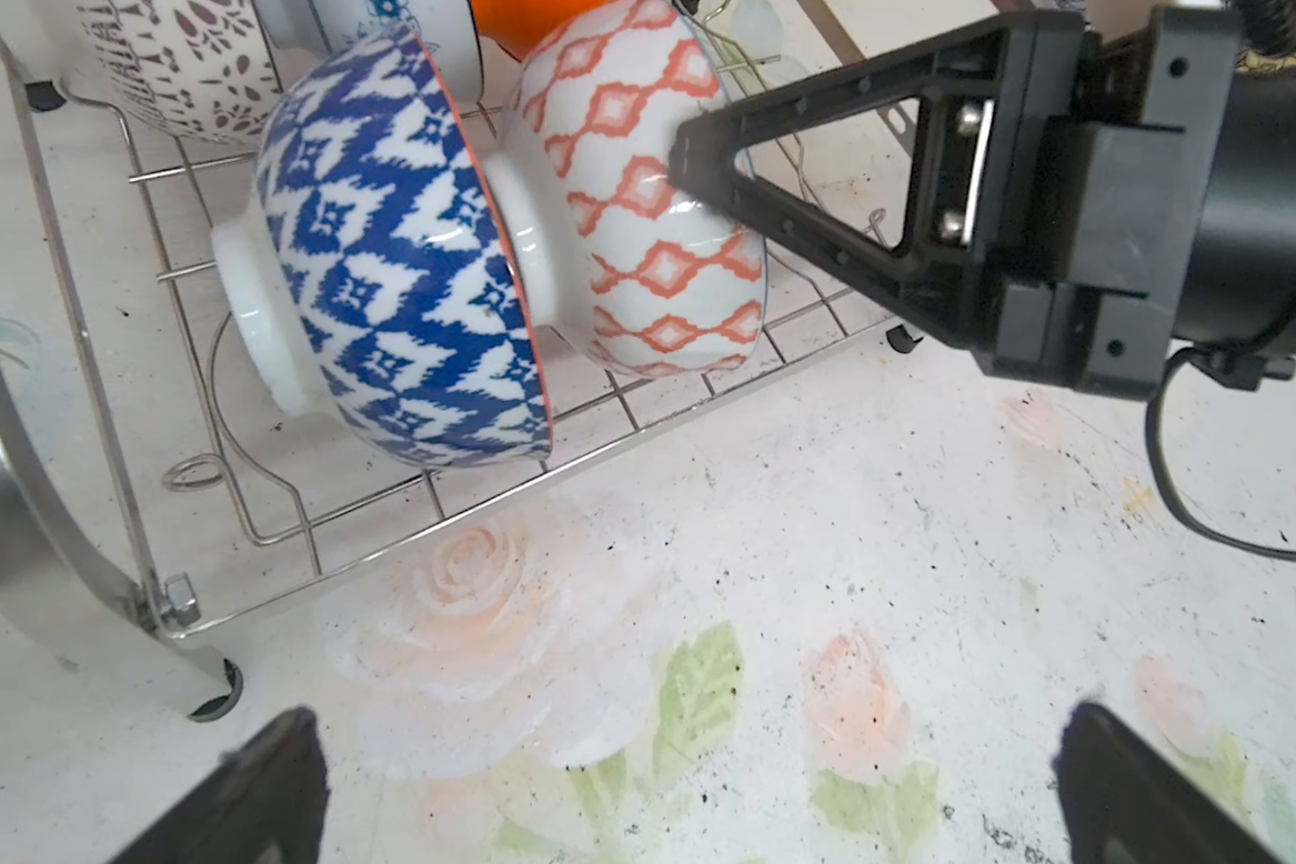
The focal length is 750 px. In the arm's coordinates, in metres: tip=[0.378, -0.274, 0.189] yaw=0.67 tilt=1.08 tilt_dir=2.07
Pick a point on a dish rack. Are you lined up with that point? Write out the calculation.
Dish rack: pixel (127, 623)
Spot straight below the gripper: (511, 826)
Offset right in the image ~ -0.091 m
Offset up in the image ~ 0.028 m
Image right, in the arm's axes = (cos(yaw), sin(yaw)) = (cos(0.67), sin(0.67)) = (0.784, 0.621)
Image up, in the arm's axes = (-sin(yaw), cos(yaw)) = (-0.621, 0.784)
Move = offset right * image right + offset up * image up = -0.091 * (0.784, 0.621) + 0.028 * (-0.621, 0.784) = (-0.089, -0.035) m
Goal = tip + move = (0.378, -0.274) + (-0.089, -0.035) = (0.289, -0.309) m
Distance to move = sqrt((-0.089)**2 + (-0.035)**2) = 0.096 m
Lined up (within 0.02 m)? 0.096 >= 0.02, so no
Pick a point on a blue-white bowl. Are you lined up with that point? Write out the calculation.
Blue-white bowl: pixel (371, 281)
Spot straight below the gripper: (511, 826)
Offset right in the image ~ -0.057 m
Offset up in the image ~ 0.085 m
Image right, in the arm's axes = (cos(yaw), sin(yaw)) = (cos(0.67), sin(0.67)) = (0.784, 0.621)
Image up, in the arm's axes = (-sin(yaw), cos(yaw)) = (-0.621, 0.784)
Move = offset right * image right + offset up * image up = -0.057 * (0.784, 0.621) + 0.085 * (-0.621, 0.784) = (-0.097, 0.031) m
Goal = tip + move = (0.378, -0.274) + (-0.097, 0.031) = (0.281, -0.243) m
Distance to move = sqrt((-0.097)**2 + 0.031**2) = 0.102 m
Lined up (within 0.02 m)? 0.102 >= 0.02, so no
